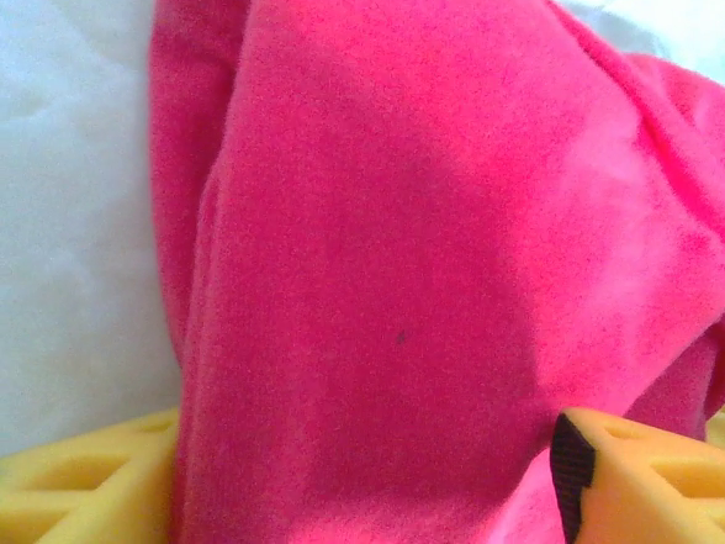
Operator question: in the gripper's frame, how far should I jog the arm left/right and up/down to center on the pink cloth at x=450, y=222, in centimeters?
Right: 1.1 centimetres, then up: 3.8 centimetres.
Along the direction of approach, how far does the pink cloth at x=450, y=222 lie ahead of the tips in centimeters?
1.3 centimetres.
